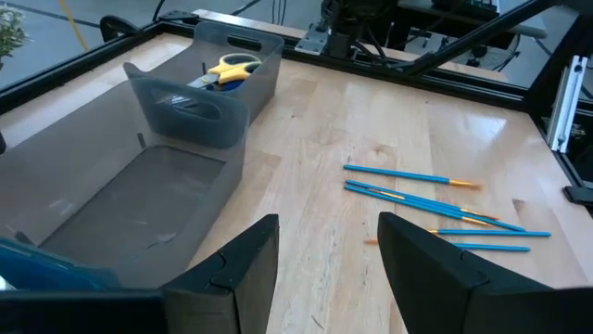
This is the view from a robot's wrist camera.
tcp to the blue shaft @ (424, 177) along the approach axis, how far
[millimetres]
Roughly 243 millimetres ahead of the tips.
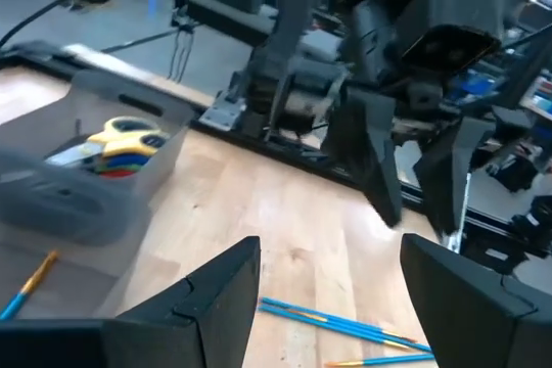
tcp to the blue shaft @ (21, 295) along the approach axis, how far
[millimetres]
Roughly 97 millimetres ahead of the tips.
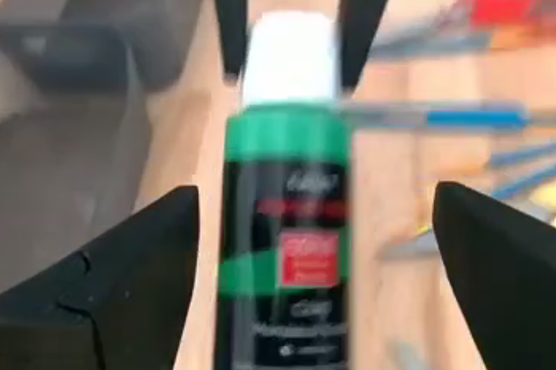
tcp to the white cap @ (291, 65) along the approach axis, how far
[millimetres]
Roughly 25 millimetres ahead of the tips.
